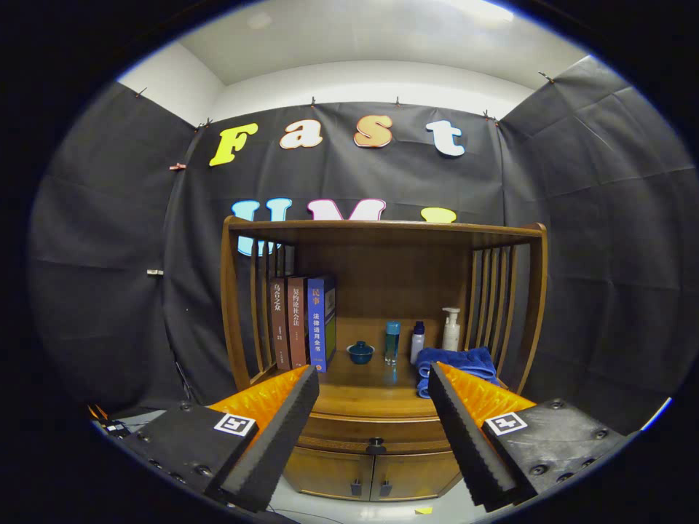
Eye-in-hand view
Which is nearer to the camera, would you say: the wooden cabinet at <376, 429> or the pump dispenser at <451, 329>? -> the wooden cabinet
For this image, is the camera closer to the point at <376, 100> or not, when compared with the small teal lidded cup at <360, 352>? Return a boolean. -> false
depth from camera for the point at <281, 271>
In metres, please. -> ~0.626 m
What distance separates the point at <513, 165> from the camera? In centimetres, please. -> ~101.6 cm
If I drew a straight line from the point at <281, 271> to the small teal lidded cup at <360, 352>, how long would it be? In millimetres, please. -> ~336 mm
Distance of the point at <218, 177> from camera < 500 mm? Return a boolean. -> false
